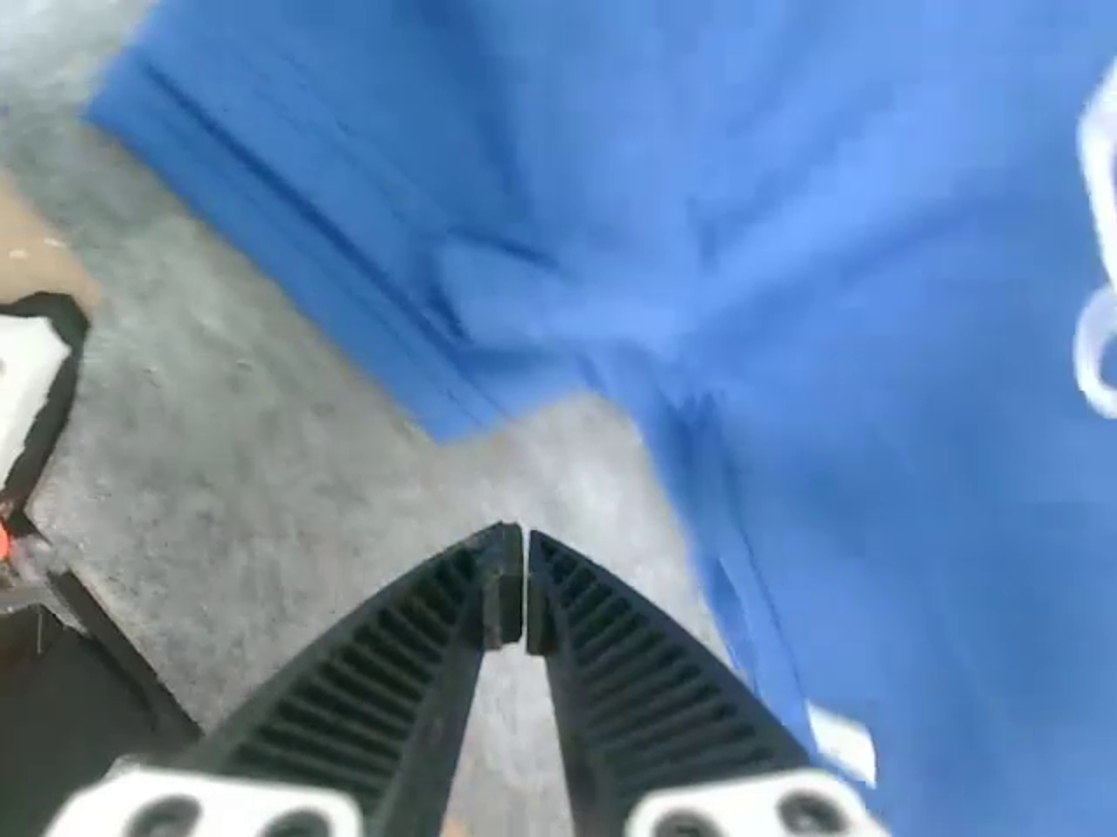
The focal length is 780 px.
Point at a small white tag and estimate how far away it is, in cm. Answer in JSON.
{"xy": [843, 740], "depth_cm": 23.9}
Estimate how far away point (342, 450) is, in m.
0.202
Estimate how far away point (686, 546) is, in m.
0.212
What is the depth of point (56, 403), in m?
0.194
